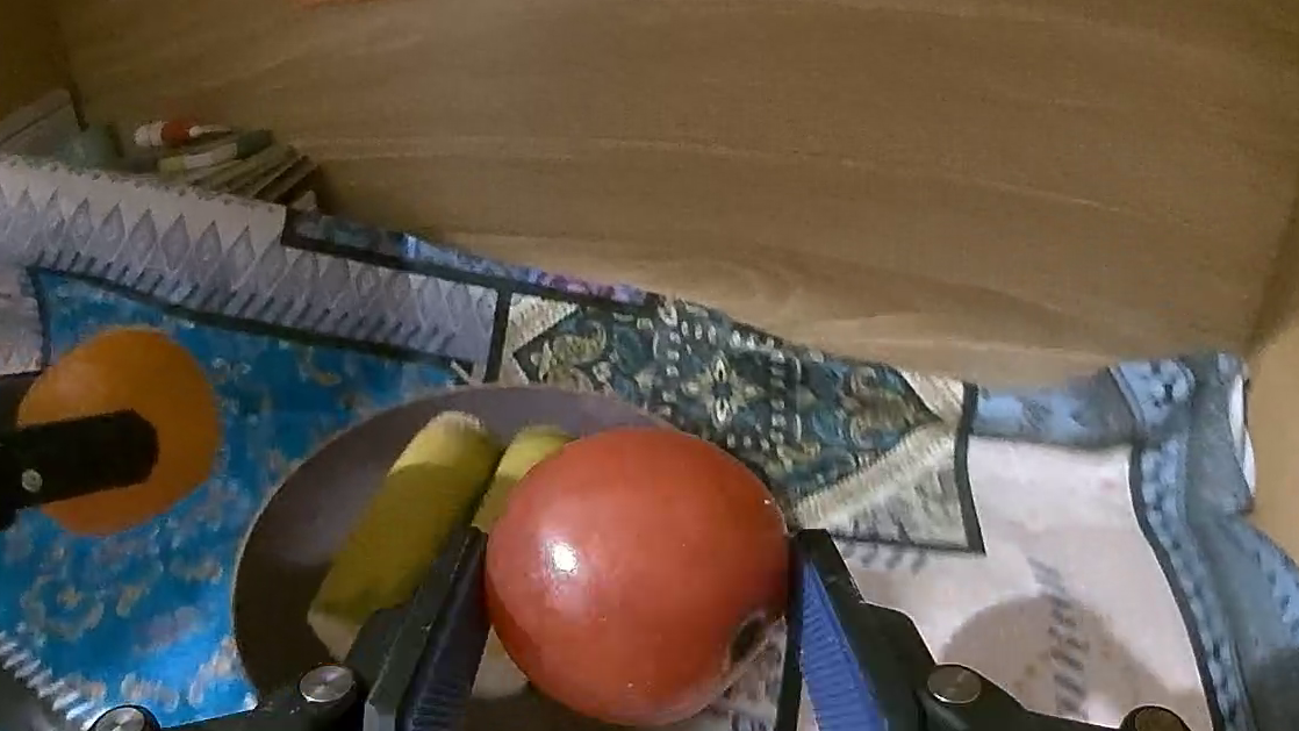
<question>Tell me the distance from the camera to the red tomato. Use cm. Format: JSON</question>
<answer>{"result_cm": 9.4}</answer>
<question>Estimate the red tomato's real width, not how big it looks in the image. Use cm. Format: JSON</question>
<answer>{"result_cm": 4.3}</answer>
